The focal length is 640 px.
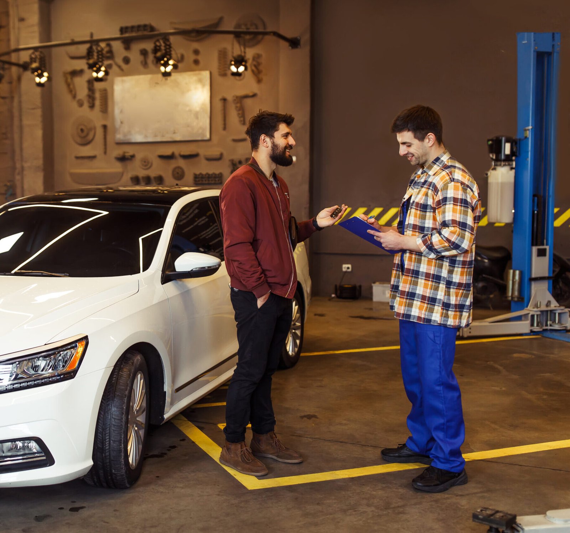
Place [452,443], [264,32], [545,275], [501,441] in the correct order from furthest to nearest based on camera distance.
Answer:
[264,32] > [545,275] > [501,441] > [452,443]

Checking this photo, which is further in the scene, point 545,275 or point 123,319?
point 545,275

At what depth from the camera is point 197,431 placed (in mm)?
3822

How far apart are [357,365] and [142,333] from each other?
2.80 metres

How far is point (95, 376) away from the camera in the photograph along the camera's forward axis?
2643mm

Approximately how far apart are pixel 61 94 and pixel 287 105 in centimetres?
412

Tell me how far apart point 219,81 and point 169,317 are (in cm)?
725

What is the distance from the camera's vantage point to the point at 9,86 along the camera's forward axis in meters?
10.8

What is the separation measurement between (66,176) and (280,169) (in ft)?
12.7

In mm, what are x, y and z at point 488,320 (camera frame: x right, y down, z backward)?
(2149, 565, -6742)

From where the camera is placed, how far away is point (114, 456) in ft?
9.29

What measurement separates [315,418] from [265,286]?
4.63 feet

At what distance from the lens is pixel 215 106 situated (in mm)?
9852

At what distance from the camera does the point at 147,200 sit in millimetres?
3820

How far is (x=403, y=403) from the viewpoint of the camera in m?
4.36

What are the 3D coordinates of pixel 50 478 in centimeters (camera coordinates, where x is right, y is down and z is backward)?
(-93, 84, -254)

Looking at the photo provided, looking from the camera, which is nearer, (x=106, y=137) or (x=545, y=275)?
(x=545, y=275)

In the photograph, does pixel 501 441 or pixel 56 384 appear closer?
pixel 56 384

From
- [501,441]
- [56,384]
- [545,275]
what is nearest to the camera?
[56,384]

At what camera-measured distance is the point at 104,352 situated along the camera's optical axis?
2.70m

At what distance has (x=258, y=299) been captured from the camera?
302 cm

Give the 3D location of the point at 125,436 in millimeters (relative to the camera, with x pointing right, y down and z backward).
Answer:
(-709, 759, -2854)

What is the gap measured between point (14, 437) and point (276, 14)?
8318 mm
